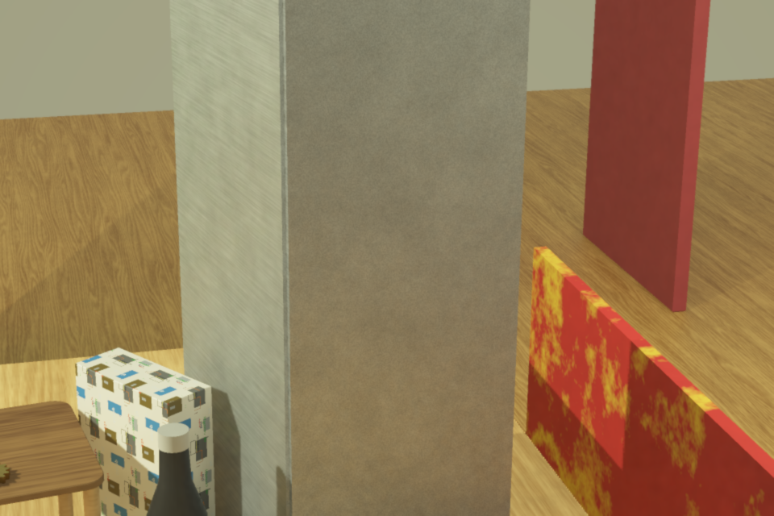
Is the camera more than 2 meters away from pixel x=731, y=250? (yes/no)

yes

What is the distance between the camera and pixel x=463, y=507?

about 1.59 meters

distance from camera to pixel x=494, y=335?

about 1.54 meters

How far away does pixel x=372, y=144 sit from the point where this was shot?

about 1.42 meters

For this image, is pixel x=414, y=503 less than 3 meters away from the camera? (yes/no)

yes

For this image, is pixel x=167, y=379 less than 1 meter away from the camera? (yes/no)

no

What's the depth of pixel x=226, y=469 in this frame?

about 1.67 meters

